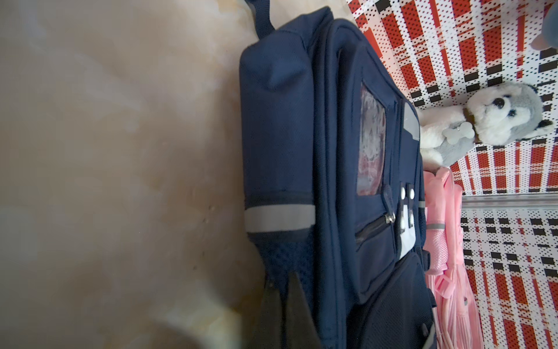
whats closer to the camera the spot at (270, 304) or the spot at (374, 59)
the spot at (270, 304)
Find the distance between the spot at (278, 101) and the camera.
9.7 cm
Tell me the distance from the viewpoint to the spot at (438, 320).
36.7 cm
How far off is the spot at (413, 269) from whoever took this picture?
23.0 cm
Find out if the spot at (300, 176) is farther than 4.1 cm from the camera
yes
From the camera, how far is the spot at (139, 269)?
9.1 cm
